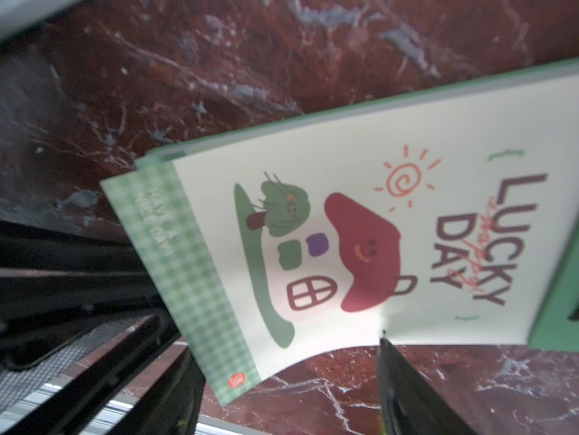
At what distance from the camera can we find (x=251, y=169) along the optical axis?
0.235ft

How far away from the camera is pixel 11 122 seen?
87mm

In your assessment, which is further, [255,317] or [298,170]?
[255,317]

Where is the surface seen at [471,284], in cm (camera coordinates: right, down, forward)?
(6.4, 2.2, 8.7)

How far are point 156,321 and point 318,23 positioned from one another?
9.7cm

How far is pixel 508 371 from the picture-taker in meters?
0.132

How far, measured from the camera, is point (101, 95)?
0.260 feet

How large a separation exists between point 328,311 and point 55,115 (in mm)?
120

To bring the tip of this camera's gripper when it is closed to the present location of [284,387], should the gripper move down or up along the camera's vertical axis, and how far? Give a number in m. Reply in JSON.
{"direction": "down", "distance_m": 0.055}

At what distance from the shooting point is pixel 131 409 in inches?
2.52

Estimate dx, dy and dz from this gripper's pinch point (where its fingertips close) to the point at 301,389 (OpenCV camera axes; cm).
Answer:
(0.8, 5.6, 6.6)

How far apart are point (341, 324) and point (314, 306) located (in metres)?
0.016

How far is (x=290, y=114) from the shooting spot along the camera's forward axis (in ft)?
0.253

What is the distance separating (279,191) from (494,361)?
0.145 m

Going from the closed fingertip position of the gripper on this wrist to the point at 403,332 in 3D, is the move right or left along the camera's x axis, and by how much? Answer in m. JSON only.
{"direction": "right", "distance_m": 0.047}

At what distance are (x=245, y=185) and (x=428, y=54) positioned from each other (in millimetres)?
61

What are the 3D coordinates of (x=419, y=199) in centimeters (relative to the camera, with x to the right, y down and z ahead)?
(3.9, -0.5, 7.3)

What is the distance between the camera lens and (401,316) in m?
0.098

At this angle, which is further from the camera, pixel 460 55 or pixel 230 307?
pixel 230 307

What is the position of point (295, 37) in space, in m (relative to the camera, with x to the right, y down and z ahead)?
(0.002, -0.046, 0.067)

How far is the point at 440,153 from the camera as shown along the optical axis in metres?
0.065

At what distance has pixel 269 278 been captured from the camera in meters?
0.088

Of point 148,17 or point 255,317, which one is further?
point 255,317

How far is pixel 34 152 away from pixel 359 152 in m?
0.120

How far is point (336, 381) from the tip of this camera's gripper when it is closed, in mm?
79
